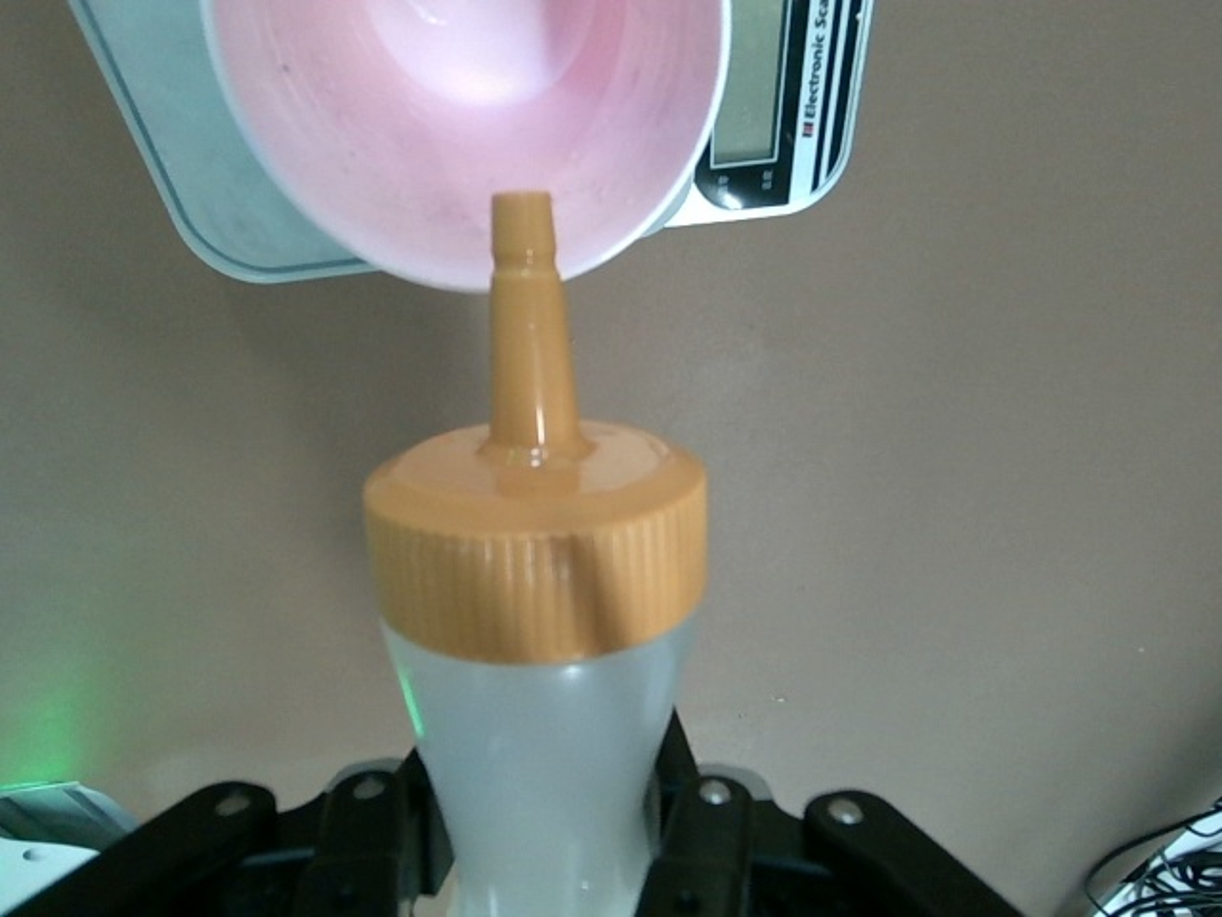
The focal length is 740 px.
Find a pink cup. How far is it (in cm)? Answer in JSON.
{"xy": [388, 113], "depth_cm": 15.9}
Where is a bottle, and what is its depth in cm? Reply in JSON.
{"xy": [537, 535], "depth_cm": 8.4}
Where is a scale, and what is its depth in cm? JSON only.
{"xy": [774, 157], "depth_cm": 23.1}
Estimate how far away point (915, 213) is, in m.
0.272
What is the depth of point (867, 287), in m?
0.291
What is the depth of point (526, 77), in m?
0.186
